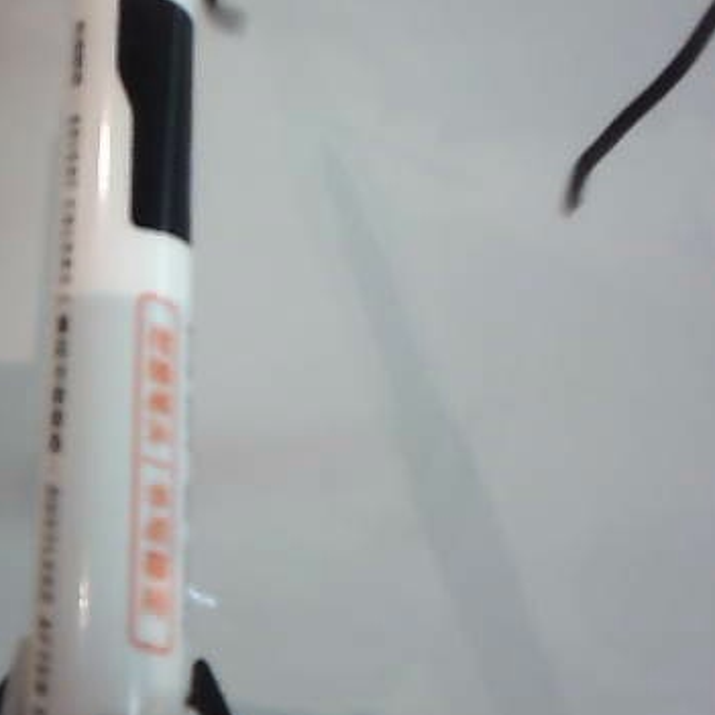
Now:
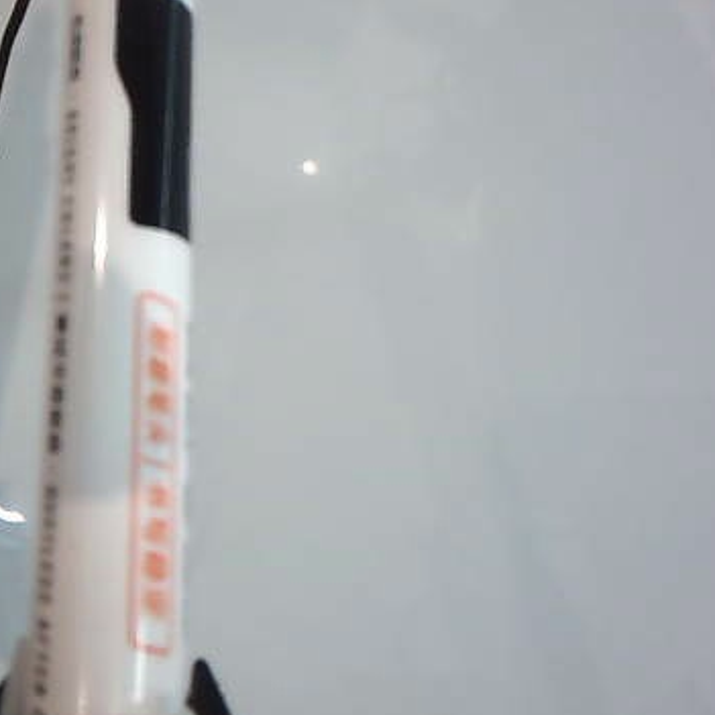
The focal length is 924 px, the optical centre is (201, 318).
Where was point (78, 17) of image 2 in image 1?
moved
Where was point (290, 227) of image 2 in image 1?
out of view
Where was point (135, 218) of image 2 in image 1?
moved
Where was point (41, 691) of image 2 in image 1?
on the gripper
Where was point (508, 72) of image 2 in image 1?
out of view
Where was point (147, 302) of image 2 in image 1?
moved
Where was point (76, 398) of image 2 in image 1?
moved
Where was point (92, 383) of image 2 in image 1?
moved
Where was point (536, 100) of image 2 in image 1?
out of view
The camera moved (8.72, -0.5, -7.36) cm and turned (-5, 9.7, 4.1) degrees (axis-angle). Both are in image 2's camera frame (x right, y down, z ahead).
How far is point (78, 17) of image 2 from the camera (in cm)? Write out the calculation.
Same point in image 1: it moved, so can't triangulate
Depth by eye ≈ 10.8 cm
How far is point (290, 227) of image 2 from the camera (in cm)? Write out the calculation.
Same point in image 1: out of view, so can't triangulate
Depth by eye ≈ 42.7 cm
